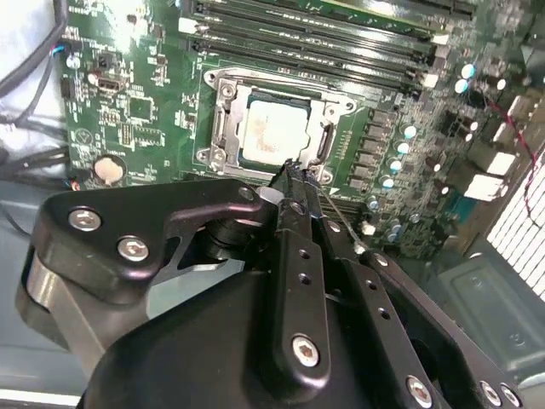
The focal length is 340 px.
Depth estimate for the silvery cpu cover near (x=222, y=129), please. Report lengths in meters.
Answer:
0.230 meters
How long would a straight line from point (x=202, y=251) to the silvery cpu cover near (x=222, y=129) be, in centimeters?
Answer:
14.0 centimeters
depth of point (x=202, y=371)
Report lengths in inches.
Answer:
2.3 inches
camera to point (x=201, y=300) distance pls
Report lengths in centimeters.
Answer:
7.2 centimeters
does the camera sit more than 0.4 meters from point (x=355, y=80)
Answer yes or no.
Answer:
no
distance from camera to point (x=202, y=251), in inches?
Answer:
4.2 inches
